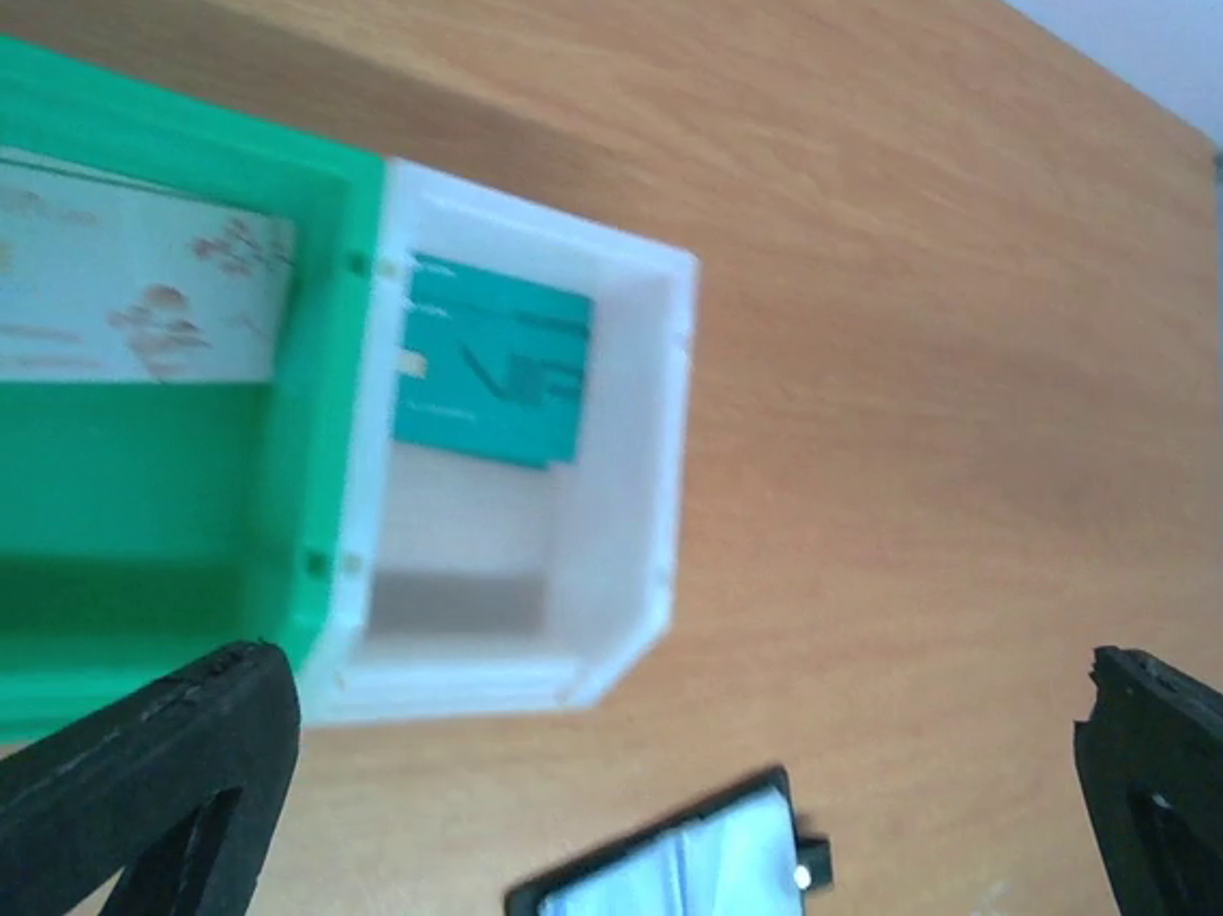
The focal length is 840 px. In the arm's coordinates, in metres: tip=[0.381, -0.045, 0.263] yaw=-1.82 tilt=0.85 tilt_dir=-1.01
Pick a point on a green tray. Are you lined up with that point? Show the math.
Green tray: pixel (168, 513)
Going straight down, the gripper lands at: (301, 575)
Gap right in the image ≈ -0.026 m
Gap up in the image ≈ 0.016 m
Image right, in the arm's axes = (cos(yaw), sin(yaw)) = (cos(-1.82), sin(-1.82)) = (-0.247, -0.969)
Image up, in the arm's axes = (-sin(yaw), cos(yaw)) = (0.969, -0.247)
Move = gap right × image right + gap up × image up = -0.026 × (-0.247, -0.969) + 0.016 × (0.969, -0.247) = (0.022, 0.021) m
Goal = tip + move = (0.381, -0.045) + (0.022, 0.021) = (0.403, -0.024) m
Length of the move = √(0.022² + 0.021²) = 0.030 m
Lined up (within 0.02 m)? 0.030 ≥ 0.02, so no
